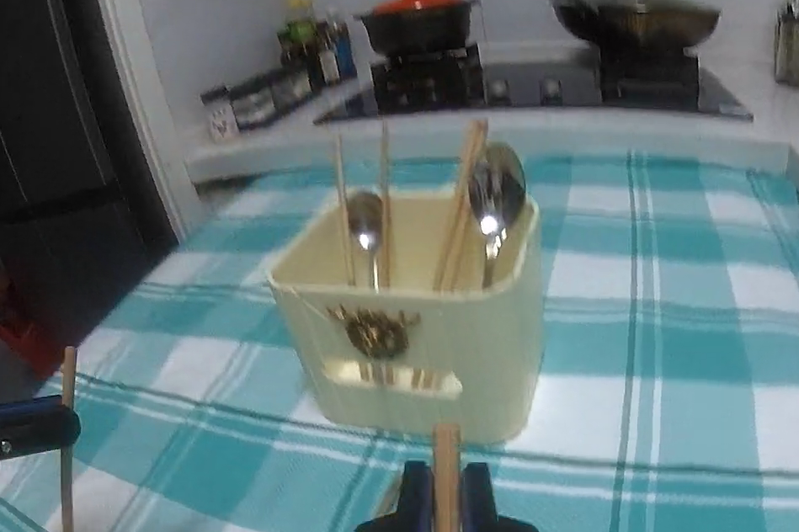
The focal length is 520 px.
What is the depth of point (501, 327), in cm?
28.6
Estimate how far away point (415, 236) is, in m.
0.398
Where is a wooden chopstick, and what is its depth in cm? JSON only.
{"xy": [70, 354], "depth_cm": 18.6}
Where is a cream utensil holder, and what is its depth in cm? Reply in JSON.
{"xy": [407, 359], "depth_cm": 30.8}
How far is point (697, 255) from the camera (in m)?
0.482
